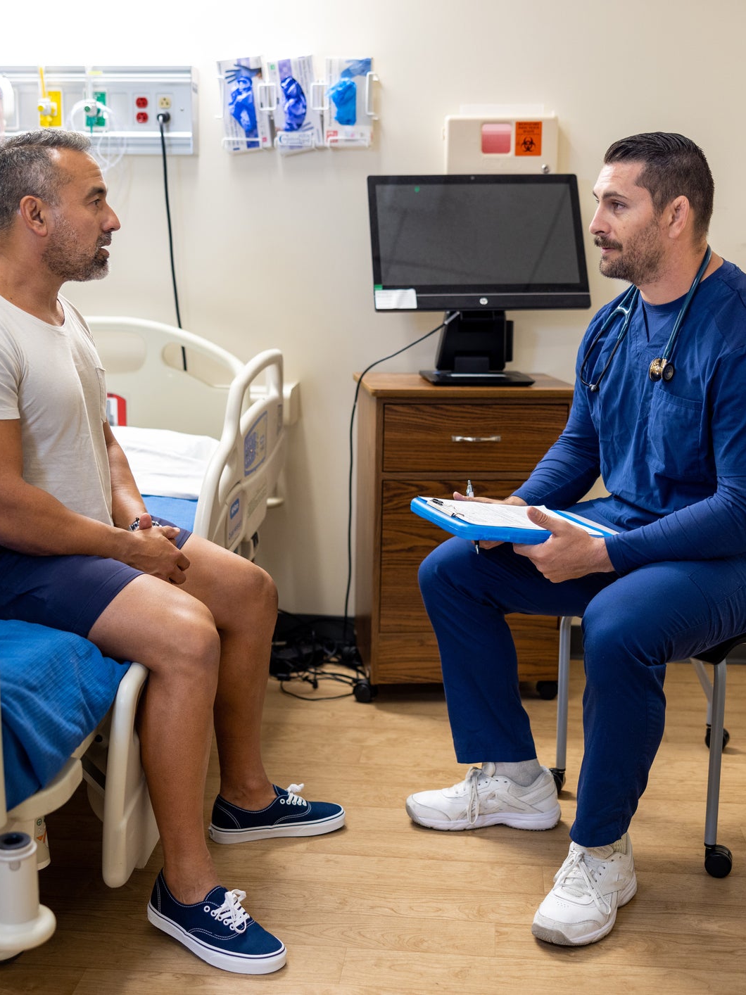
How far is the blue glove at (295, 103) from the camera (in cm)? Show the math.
Endpoints: (290, 75), (294, 131)
Physical size ≈ 15.0 cm
Apparent size = √((294 - 290)² + (131 - 75)²) = 56 px
Focal length ≈ 1110 px
Distance = focal length × physical size / apparent size = 1110 × 15.0 / 56 = 297.3 cm
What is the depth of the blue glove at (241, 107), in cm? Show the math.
Endpoints: (241, 68), (248, 138)
Physical size ≈ 19.1 cm
Apparent size = √((248 - 241)² + (138 - 68)²) = 70 px
Distance = focal length × physical size / apparent size = 1110 × 19.1 / 70 = 302.9 cm
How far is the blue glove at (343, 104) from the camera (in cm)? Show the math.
Endpoints: (342, 77), (342, 124)
Physical size ≈ 12.7 cm
Apparent size = 124 - 77 = 47 px
Distance = focal length × physical size / apparent size = 1110 × 12.7 / 47 = 299.9 cm
